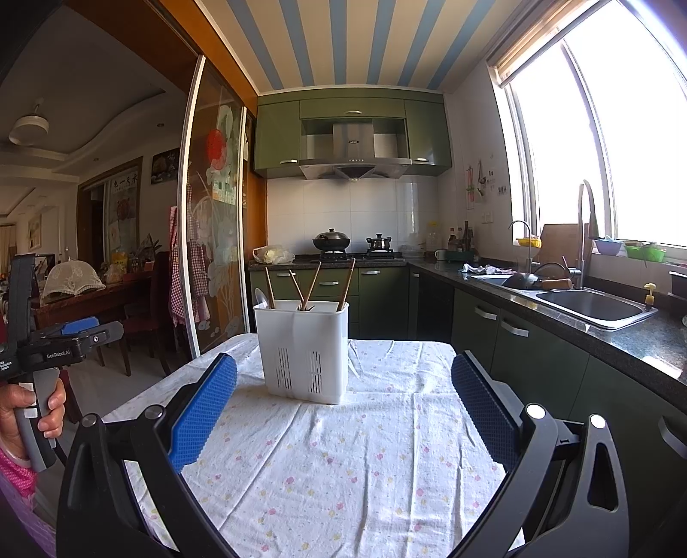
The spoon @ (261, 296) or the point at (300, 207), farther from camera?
the point at (300, 207)
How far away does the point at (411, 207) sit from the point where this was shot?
2.50 m
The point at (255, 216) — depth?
2.26 m
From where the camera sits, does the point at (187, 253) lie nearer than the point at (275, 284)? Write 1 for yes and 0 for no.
1
